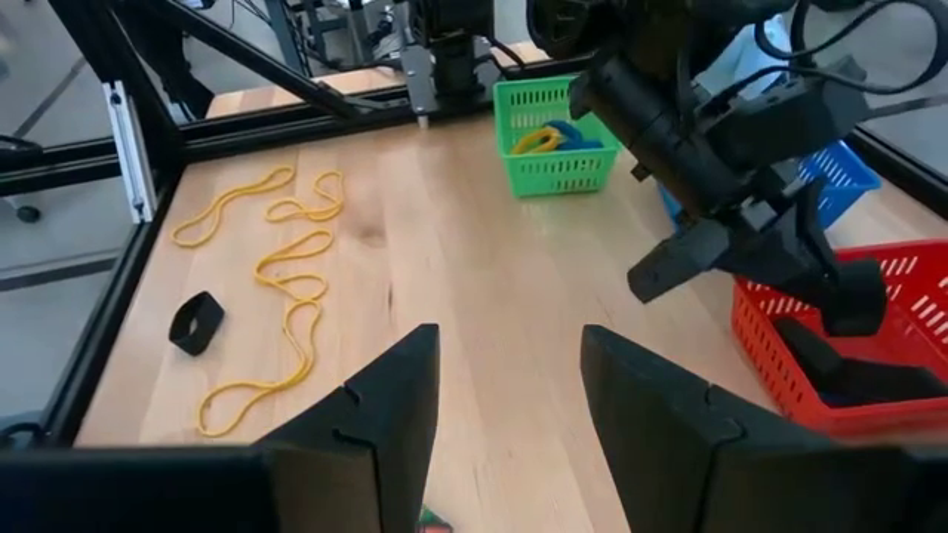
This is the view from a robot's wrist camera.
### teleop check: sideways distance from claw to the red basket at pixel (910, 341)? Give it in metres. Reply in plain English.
The lateral shift required before the jaws line up with the red basket at pixel (910, 341) is 0.293 m to the right.

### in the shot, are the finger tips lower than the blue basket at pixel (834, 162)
Yes.

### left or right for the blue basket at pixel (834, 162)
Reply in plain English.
To bring the tool in line with the blue basket at pixel (834, 162), nudge it right.

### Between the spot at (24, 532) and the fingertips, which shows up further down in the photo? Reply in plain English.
In the photo, the spot at (24, 532) appears further down.

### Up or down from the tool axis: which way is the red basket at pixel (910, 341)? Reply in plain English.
For pointing at the red basket at pixel (910, 341), the required vertical shift in the tool frame is down.

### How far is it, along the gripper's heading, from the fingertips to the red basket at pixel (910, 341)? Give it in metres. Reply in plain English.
In the gripper's forward direction, the gap from the tips to the red basket at pixel (910, 341) measures 0.197 m.

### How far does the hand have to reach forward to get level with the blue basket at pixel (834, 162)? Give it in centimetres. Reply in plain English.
Moving straight along its axis, the tool tip reaches the level of the blue basket at pixel (834, 162) after 31.9 cm.

